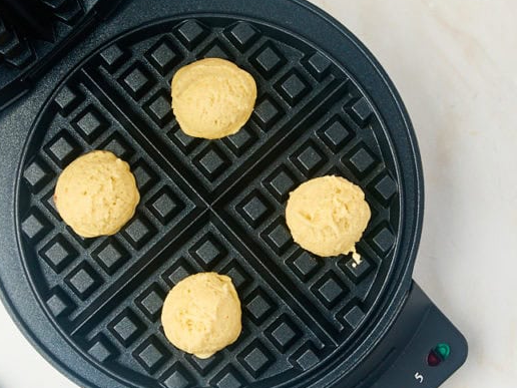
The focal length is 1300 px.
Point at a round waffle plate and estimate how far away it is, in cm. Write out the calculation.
Position in the image: (204, 203)
Endpoints: (51, 359), (358, 43)
Span in the image = √((358 - 51)² + (359 - 43)²) = 441 px
Physical span ≈ 20.3 cm
Depth = focal length × physical span / span in the image = 1300 × 20.3 / 441 = 59.8 cm
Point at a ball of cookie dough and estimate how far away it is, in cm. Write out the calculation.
Position in the image: (201, 314)
Endpoints: (187, 351), (217, 275)
Span in the image = √((217 - 187)² + (351 - 275)²) = 82 px
Physical span ≈ 3.7 cm
Depth = focal length × physical span / span in the image = 1300 × 3.7 / 82 = 58.7 cm
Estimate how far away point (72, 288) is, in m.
0.599
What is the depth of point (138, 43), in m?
0.607
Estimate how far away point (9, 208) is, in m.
0.593
